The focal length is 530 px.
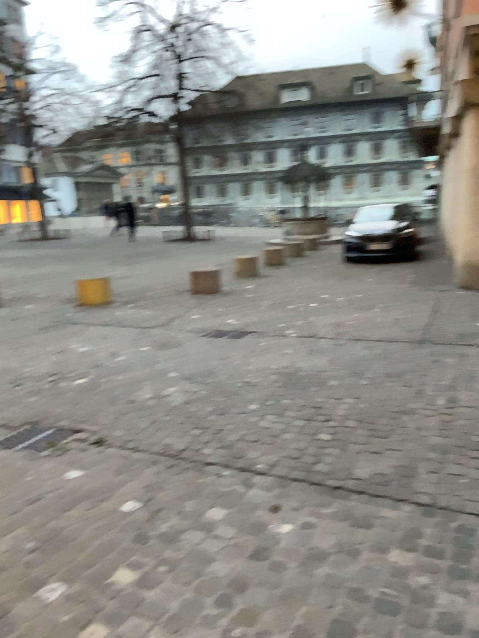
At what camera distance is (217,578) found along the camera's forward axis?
2.02 meters

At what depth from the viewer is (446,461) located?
282 cm

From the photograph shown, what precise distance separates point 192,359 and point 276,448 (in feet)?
6.52

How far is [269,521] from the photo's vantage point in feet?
7.87

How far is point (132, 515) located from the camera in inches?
98.7

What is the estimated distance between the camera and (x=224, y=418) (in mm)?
3605

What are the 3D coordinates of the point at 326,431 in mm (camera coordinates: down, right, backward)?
(740, 549, -3312)

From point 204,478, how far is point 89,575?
0.85m

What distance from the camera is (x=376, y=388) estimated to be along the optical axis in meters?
3.95

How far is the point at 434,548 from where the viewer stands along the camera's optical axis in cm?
215

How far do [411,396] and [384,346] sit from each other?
1.25 metres

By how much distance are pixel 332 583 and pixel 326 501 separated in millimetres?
591

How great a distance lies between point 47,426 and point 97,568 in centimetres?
176

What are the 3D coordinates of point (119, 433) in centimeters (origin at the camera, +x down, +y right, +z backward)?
(79, -77, -348)

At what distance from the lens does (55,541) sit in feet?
7.68

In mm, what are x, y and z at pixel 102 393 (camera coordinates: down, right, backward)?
(649, -1079, -4230)

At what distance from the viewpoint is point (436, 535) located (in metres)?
2.23
